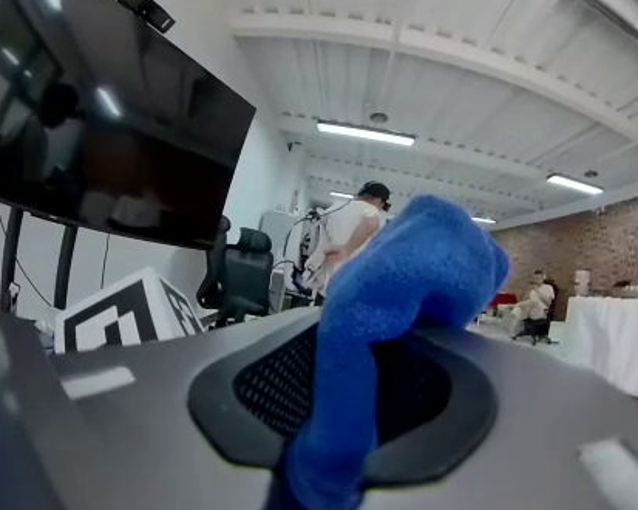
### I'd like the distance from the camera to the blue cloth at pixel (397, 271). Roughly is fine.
7 centimetres.

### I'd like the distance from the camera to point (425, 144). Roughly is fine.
286 centimetres.

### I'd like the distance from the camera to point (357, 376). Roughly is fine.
8 centimetres.

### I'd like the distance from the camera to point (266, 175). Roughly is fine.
329 centimetres.

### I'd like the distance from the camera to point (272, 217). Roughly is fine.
343 centimetres.

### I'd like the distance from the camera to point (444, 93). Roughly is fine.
182 centimetres.

